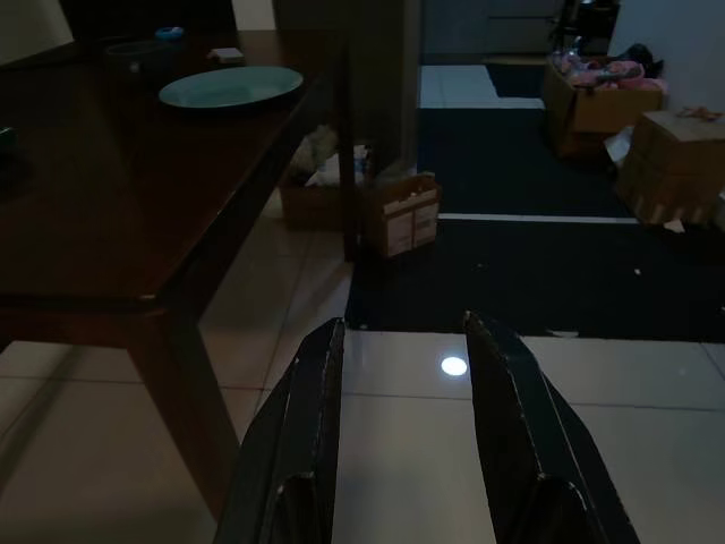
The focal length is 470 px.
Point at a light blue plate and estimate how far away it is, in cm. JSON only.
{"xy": [224, 87], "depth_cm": 74.5}
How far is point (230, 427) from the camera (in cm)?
48.7
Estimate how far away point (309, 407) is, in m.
0.076
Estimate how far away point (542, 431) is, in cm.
7.2
